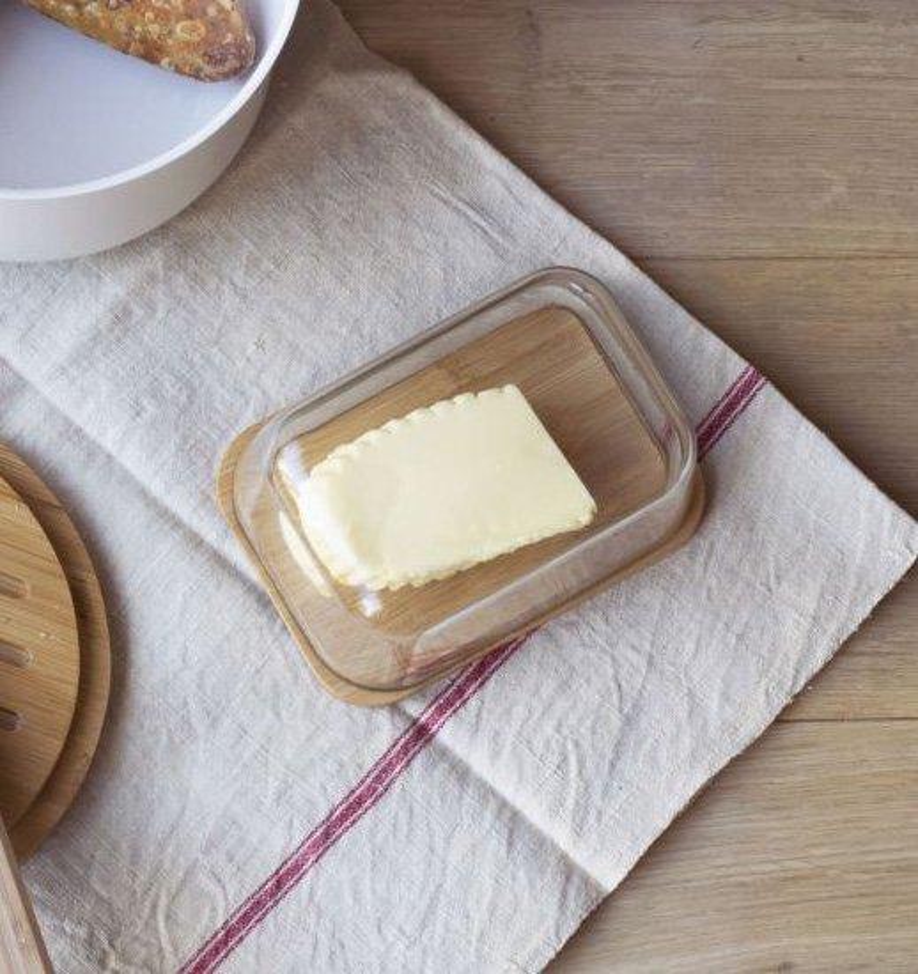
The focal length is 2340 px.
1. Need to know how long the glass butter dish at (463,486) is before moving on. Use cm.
16.6 cm.
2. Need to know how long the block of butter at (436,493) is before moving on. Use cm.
10.0 cm.
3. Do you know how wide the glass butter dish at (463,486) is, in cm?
11.6 cm.
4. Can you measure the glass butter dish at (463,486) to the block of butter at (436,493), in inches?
0.4 in.
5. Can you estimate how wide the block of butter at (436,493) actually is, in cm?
6.1 cm.
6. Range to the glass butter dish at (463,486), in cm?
85.4 cm.
